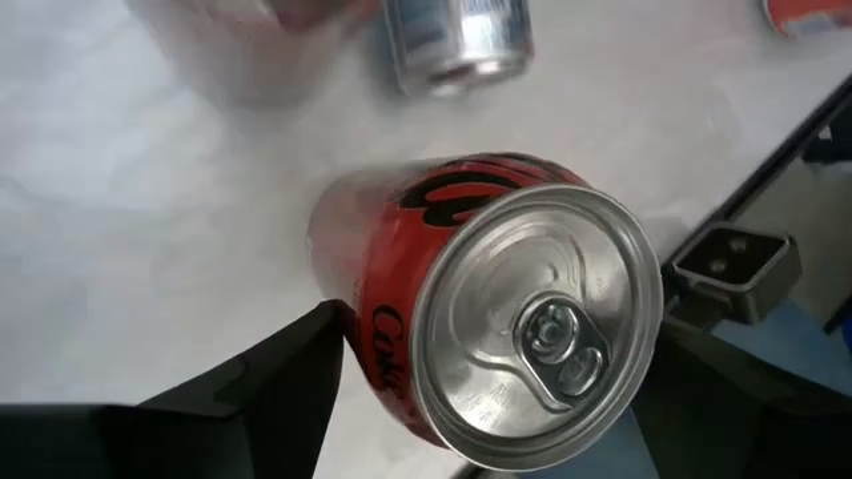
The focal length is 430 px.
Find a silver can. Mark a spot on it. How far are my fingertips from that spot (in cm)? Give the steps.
Where the fingertips would meet: pixel (469, 319), depth ≈ 11.0 cm
Silver can: pixel (537, 314), depth ≈ 7.7 cm
Ahead = object depth - fingertip depth = 7.7 - 11.0 = -3.3 cm
Right of the fingertips ≈ 0.9 cm
Down from the fingertips ≈ -0.7 cm
Straight-line distance = √(ahead² + right² + down²) = √((-3.3)² + 0.9² + (-0.7)²) = 3.5 cm
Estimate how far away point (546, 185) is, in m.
0.07
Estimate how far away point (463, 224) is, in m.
0.07
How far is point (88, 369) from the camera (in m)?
0.15
